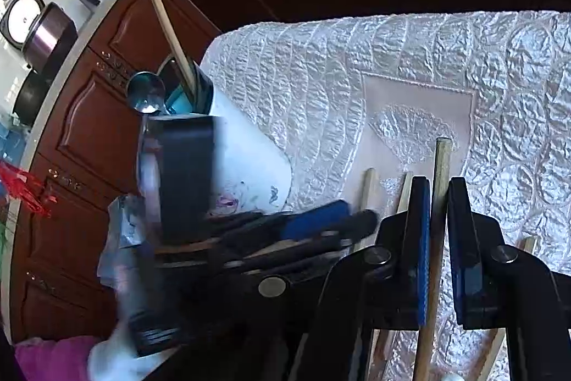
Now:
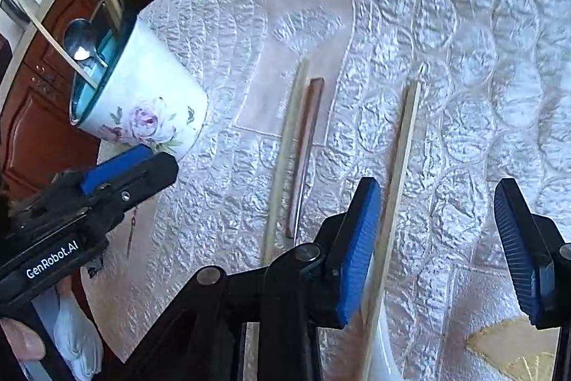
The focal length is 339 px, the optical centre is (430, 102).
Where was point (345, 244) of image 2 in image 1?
on the gripper
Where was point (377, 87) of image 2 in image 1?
hidden
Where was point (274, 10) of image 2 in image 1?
[375, 99]
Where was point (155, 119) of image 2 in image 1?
[236, 202]
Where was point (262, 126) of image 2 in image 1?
hidden
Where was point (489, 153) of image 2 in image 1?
out of view
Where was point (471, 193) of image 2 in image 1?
hidden
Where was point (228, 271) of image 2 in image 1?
hidden
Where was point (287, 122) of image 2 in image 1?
hidden
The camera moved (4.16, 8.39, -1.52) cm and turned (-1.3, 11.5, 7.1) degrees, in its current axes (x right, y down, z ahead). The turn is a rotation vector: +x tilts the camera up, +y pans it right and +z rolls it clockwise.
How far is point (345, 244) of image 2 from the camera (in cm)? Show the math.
Same point in image 1: it moves with the camera, so can't triangulate
Depth by eye ~ 8.4 cm
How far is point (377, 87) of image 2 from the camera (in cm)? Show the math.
Same point in image 1: hidden, so can't triangulate
Depth by eye ~ 22.2 cm
